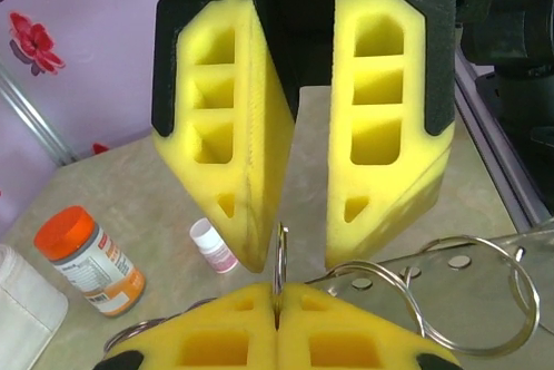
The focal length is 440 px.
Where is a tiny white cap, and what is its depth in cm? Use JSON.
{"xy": [201, 232], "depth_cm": 40.1}
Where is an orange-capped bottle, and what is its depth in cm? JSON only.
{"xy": [70, 240], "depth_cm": 38.7}
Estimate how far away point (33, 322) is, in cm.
43.2
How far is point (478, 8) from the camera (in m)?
0.132
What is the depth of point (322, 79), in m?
0.160
